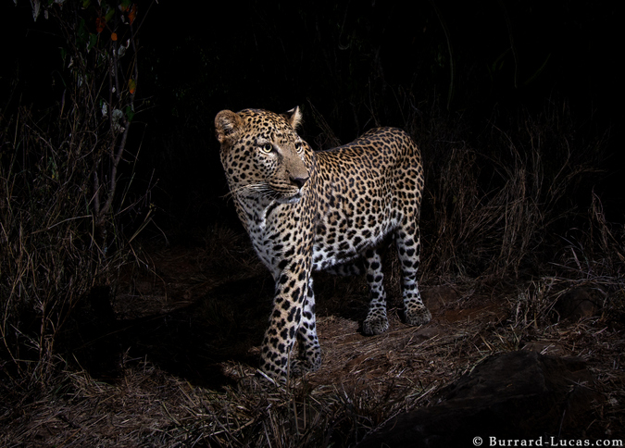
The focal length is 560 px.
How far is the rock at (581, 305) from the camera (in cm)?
386.1
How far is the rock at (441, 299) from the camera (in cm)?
517.6
